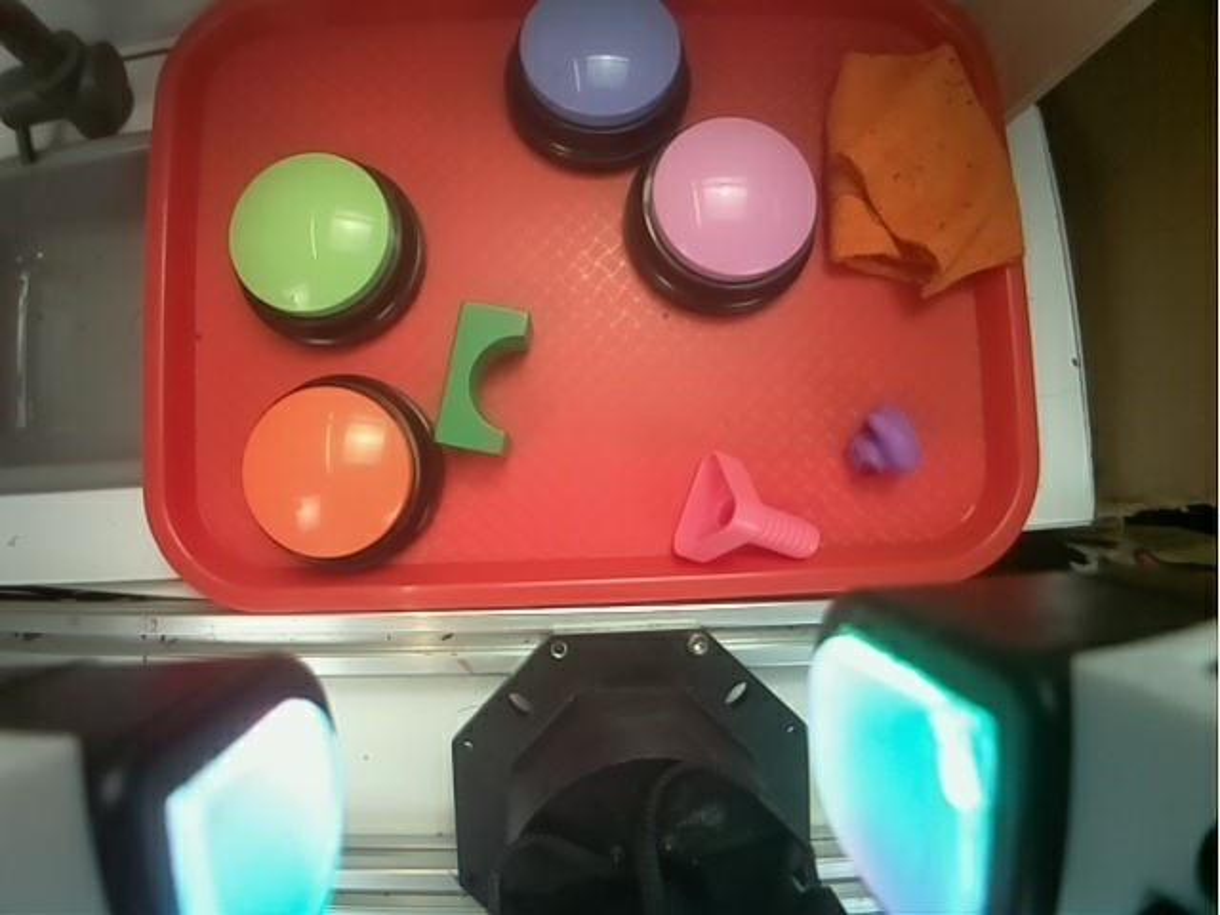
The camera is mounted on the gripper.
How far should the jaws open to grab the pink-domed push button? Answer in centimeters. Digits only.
8.2
